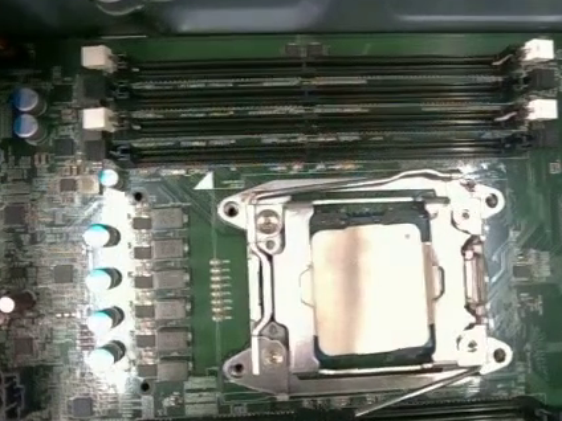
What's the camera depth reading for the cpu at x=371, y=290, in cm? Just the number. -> 18.0
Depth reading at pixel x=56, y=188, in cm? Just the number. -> 18.7
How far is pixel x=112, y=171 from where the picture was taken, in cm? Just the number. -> 18.0
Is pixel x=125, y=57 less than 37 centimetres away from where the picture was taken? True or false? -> True
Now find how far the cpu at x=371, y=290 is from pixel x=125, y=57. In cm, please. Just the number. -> 11.6
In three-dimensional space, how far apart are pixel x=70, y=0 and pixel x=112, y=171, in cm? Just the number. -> 5.5
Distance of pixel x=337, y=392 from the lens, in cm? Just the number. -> 18.4
